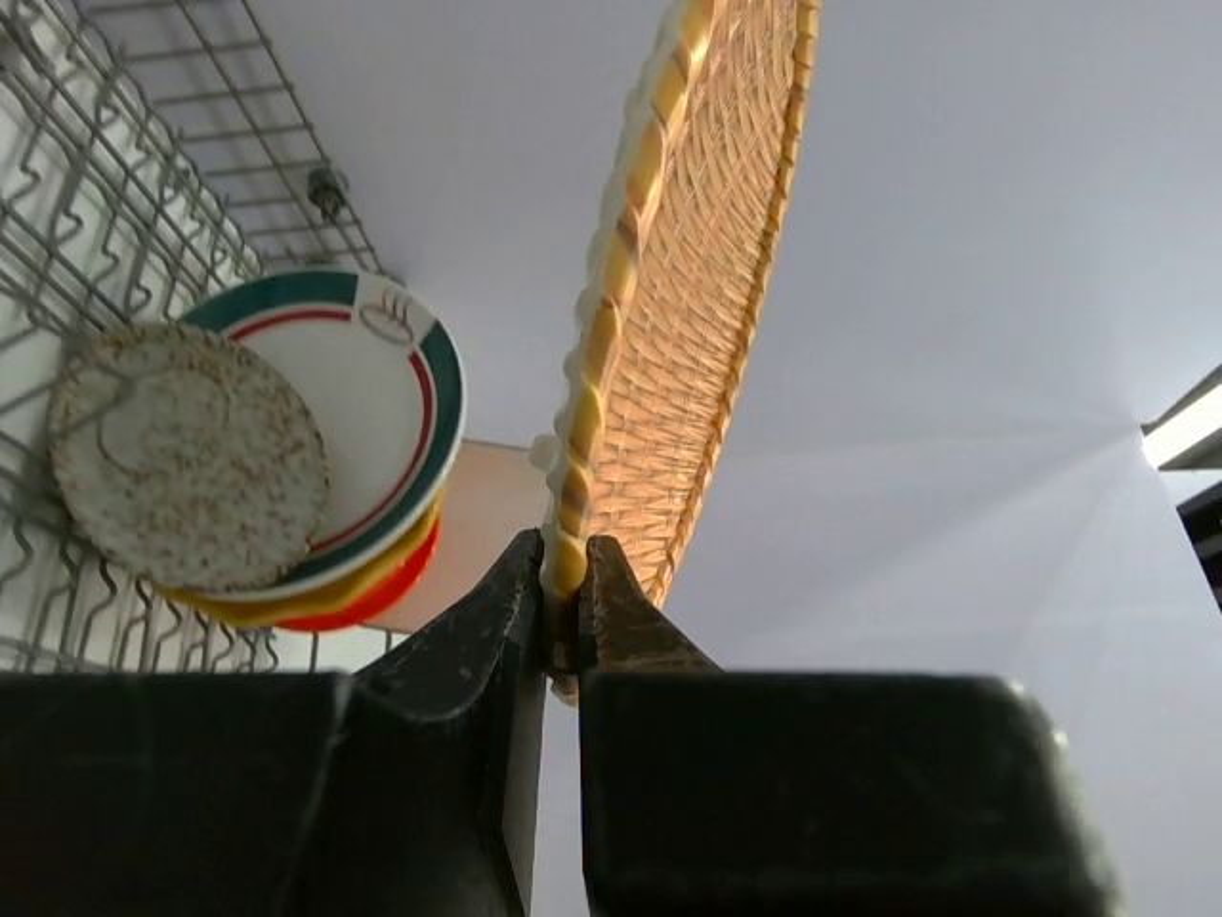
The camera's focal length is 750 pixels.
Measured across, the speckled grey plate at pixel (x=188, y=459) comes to 130 millimetres.
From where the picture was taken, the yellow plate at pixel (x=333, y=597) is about 363 millimetres away.
